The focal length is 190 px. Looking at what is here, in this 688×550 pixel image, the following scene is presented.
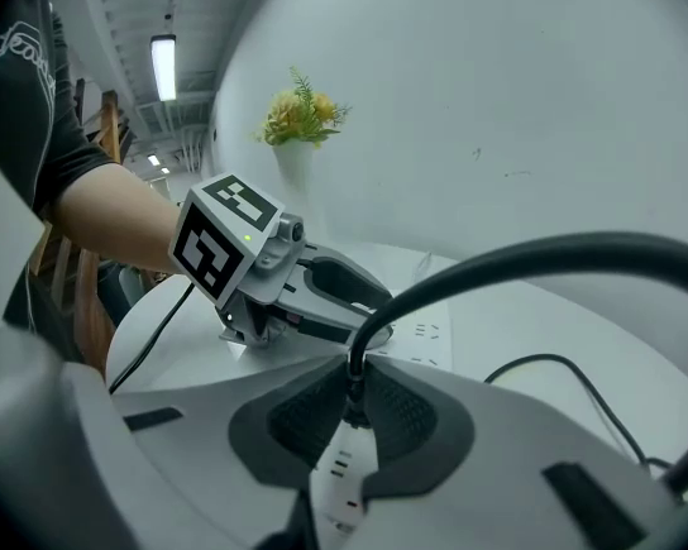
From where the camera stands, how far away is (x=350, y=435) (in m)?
0.12

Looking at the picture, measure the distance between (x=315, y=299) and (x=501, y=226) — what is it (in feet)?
1.17

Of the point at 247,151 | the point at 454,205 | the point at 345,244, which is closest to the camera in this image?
the point at 454,205

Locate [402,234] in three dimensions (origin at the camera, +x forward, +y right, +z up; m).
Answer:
(0.468, 0.150, 0.103)

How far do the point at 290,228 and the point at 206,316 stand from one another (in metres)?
0.26

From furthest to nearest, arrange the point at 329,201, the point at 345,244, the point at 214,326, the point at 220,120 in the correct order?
the point at 220,120
the point at 329,201
the point at 345,244
the point at 214,326

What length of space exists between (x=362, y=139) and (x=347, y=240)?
0.929 ft

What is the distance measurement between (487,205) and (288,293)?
0.37 meters

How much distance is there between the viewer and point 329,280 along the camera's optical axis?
199mm

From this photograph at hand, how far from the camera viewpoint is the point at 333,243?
1.647 feet

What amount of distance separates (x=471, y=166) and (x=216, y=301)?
426mm

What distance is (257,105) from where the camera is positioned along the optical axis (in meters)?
0.87

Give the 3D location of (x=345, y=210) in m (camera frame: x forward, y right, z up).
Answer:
(0.598, 0.005, 0.209)

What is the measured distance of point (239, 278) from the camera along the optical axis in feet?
0.36

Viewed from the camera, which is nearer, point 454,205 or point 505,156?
point 505,156

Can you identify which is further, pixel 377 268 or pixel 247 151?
pixel 247 151

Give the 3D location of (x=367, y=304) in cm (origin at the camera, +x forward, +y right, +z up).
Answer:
(20.8, 2.5, -3.2)

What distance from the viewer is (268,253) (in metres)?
0.14

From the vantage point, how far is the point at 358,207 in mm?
551

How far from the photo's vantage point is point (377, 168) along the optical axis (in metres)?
0.45

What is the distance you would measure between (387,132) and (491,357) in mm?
488

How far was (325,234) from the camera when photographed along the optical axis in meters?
0.40

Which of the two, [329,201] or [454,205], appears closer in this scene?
[454,205]
